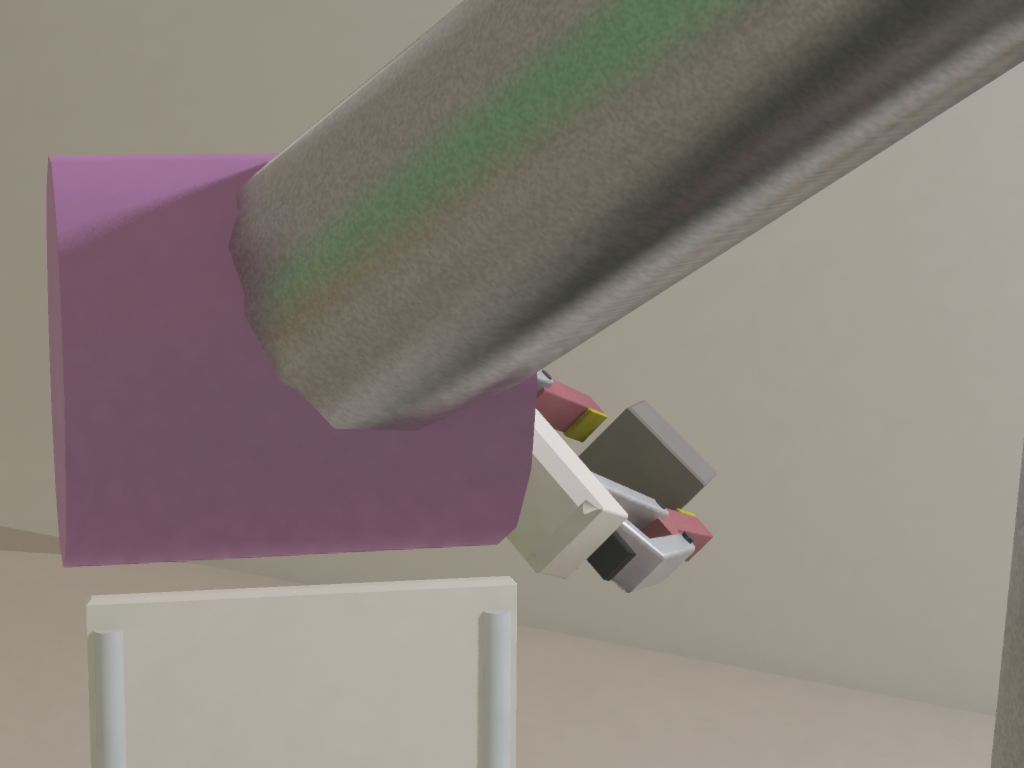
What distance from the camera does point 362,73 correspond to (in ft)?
16.653

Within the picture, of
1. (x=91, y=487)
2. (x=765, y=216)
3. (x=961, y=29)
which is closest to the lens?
(x=961, y=29)

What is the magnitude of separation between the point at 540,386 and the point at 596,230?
0.300m

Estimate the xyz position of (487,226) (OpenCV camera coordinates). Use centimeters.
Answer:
(-0.5, -3.3, 47.1)

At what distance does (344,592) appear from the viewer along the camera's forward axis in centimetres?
216.3

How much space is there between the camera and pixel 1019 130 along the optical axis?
423.8 centimetres

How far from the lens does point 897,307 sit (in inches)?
174.38

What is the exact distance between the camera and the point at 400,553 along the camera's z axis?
5.214 metres

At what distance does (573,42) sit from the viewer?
1.461ft

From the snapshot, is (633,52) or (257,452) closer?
(633,52)

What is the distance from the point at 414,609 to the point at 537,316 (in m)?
1.711

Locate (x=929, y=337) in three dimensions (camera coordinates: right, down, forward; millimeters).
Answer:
(830, -92, 4401)

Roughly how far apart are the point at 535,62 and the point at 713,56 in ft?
0.139

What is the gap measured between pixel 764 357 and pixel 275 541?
4.106m

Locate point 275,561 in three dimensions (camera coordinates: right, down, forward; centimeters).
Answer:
(-58.0, 43.6, 543.3)

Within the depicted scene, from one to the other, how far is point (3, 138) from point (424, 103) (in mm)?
5452

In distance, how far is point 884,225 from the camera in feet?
14.500

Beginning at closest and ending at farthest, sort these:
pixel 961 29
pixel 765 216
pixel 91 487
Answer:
pixel 961 29 < pixel 765 216 < pixel 91 487

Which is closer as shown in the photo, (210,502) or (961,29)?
(961,29)

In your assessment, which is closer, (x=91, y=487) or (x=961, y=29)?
(x=961, y=29)

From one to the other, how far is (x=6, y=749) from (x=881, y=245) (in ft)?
6.465

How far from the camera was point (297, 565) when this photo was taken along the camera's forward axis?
5.395 m

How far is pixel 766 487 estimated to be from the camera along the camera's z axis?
465.1 centimetres
